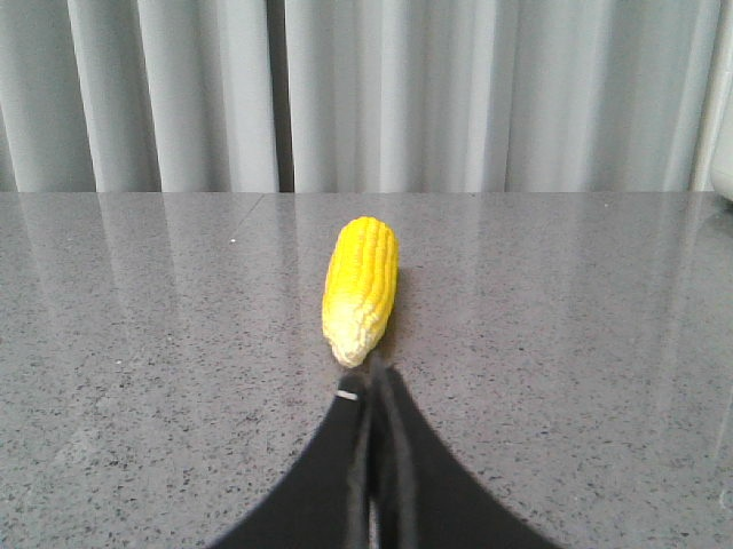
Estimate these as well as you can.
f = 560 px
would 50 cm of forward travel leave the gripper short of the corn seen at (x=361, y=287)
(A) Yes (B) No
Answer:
(B) No
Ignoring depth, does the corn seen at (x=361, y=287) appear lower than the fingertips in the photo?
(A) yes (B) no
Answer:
(B) no
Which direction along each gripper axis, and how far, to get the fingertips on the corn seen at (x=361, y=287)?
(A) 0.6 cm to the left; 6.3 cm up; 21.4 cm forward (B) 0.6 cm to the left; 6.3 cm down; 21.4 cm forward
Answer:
(B) 0.6 cm to the left; 6.3 cm down; 21.4 cm forward
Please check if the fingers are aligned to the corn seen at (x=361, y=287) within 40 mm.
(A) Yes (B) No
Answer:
(B) No
